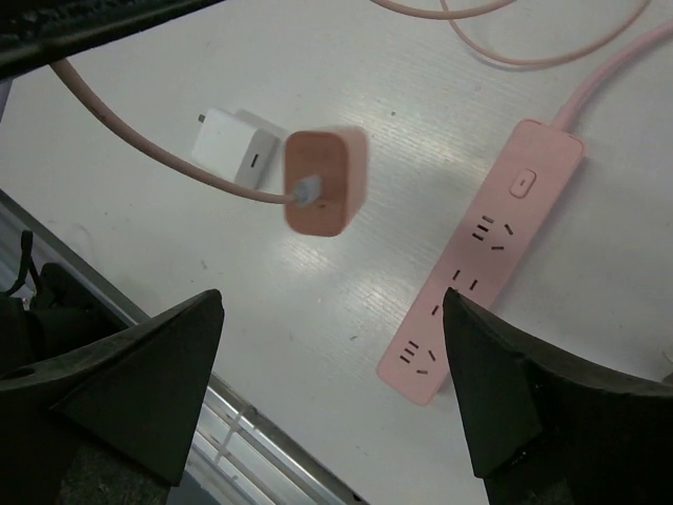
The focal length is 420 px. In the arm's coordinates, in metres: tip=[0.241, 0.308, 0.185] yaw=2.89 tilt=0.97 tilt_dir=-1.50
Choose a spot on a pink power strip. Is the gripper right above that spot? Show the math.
Pink power strip: pixel (484, 258)
Where the gripper would land: (430, 282)
Offset right in the image ≈ 0.035 m
Offset up in the image ≈ 0.015 m
Image right, in the arm's axes = (cos(yaw), sin(yaw)) = (cos(2.89), sin(2.89)) = (-0.969, 0.249)
Image up, in the arm's axes = (-sin(yaw), cos(yaw)) = (-0.249, -0.969)
Move = offset right * image right + offset up * image up = 0.035 * (-0.969, 0.249) + 0.015 * (-0.249, -0.969) = (-0.038, -0.006) m
New position = tip + move = (0.241, 0.308) + (-0.038, -0.006) = (0.203, 0.302) m
Length of the move = sqrt((-0.038)^2 + (-0.006)^2) = 0.038 m
Lined up (within 0.02 m)? 0.038 >= 0.02, so no
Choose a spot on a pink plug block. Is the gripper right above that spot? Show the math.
Pink plug block: pixel (326, 181)
Where the gripper would land: (430, 282)
Offset right in the image ≈ -0.007 m
Offset up in the image ≈ 0.045 m
Image right, in the arm's axes = (cos(yaw), sin(yaw)) = (cos(2.89), sin(2.89)) = (-0.969, 0.249)
Image up, in the arm's axes = (-sin(yaw), cos(yaw)) = (-0.249, -0.969)
Move = offset right * image right + offset up * image up = -0.007 * (-0.969, 0.249) + 0.045 * (-0.249, -0.969) = (-0.004, -0.045) m
New position = tip + move = (0.241, 0.308) + (-0.004, -0.045) = (0.237, 0.263) m
Length of the move = sqrt((-0.004)^2 + (-0.045)^2) = 0.045 m
Lined up (within 0.02 m)? 0.045 >= 0.02, so no
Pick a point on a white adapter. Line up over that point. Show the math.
White adapter: pixel (240, 150)
Where the gripper would land: (430, 282)
Offset right in the image ≈ -0.156 m
Offset up in the image ≈ 0.104 m
Image right, in the arm's axes = (cos(yaw), sin(yaw)) = (cos(2.89), sin(2.89)) = (-0.969, 0.249)
Image up, in the arm's axes = (-sin(yaw), cos(yaw)) = (-0.249, -0.969)
Move = offset right * image right + offset up * image up = -0.156 * (-0.969, 0.249) + 0.104 * (-0.249, -0.969) = (0.125, -0.140) m
New position = tip + move = (0.241, 0.308) + (0.125, -0.140) = (0.366, 0.168) m
Length of the move = sqrt(0.125^2 + (-0.140)^2) = 0.188 m
Lined up before the move (within 0.02 m)? 0.188 >= 0.02, so no
